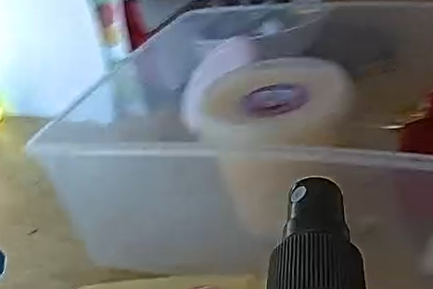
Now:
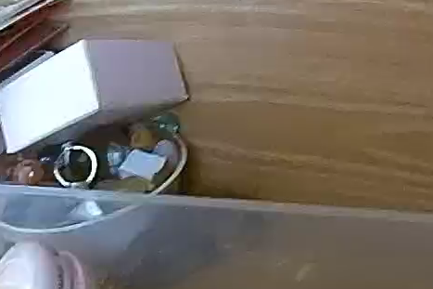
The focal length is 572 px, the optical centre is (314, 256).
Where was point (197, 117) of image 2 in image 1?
out of view
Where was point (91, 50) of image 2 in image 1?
out of view
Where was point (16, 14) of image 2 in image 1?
out of view
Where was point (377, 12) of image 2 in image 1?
out of view
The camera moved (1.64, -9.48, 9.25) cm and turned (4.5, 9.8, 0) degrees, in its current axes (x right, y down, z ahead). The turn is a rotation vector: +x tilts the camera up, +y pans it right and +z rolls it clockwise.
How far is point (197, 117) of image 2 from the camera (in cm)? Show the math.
Match in image 1: out of view, so can't triangulate
Estimated depth ≈ 30.6 cm
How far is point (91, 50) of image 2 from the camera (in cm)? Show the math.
Match in image 1: out of view, so can't triangulate
Estimated depth ≈ 22.7 cm
